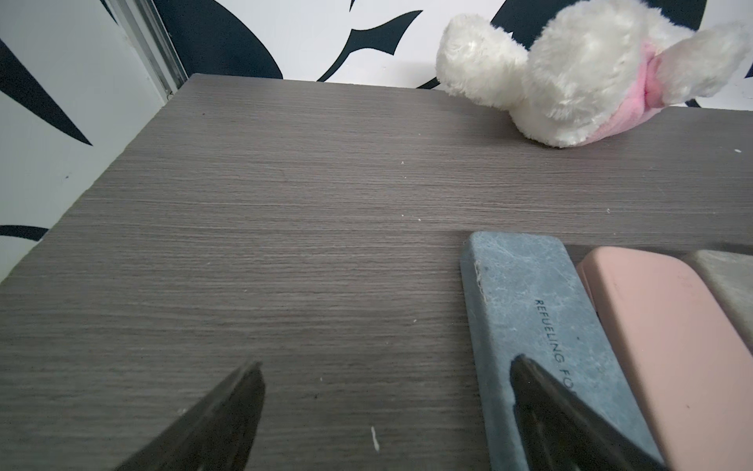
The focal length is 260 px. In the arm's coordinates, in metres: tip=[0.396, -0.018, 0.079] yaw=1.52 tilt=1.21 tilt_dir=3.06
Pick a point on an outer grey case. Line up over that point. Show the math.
Outer grey case: at (532, 314)
Spot straight below the gripper: (374, 411)
Offset right in the image ~ 0.085 m
Offset up in the image ~ 0.037 m
Image right, in the arm's axes = (cos(yaw), sin(yaw)) = (cos(1.52), sin(1.52)) = (0.051, 0.999)
Image up, in the arm's axes = (-sin(yaw), cos(yaw)) = (-0.999, 0.051)
Move = offset right * image right + offset up * image up = 0.085 * (0.051, 0.999) + 0.037 * (-0.999, 0.051) = (-0.033, 0.087) m
Target = tip + move = (0.396, -0.018) + (-0.033, 0.087) = (0.363, 0.069) m
Distance to move = sqrt((-0.033)**2 + 0.087**2) = 0.093 m
Lined up before the move (within 0.02 m)? 0.093 >= 0.02, so no
